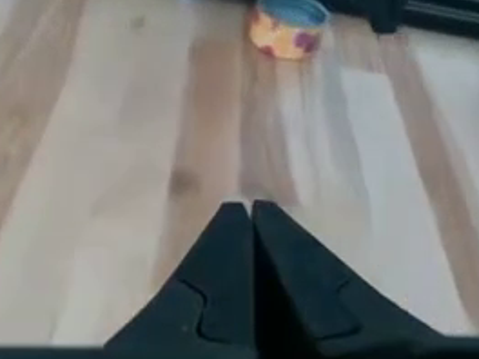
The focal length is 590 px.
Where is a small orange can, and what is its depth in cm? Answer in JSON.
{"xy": [287, 26], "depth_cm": 49.9}
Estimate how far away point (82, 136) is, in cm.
39.5
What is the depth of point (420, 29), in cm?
60.9
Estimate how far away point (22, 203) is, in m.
0.340
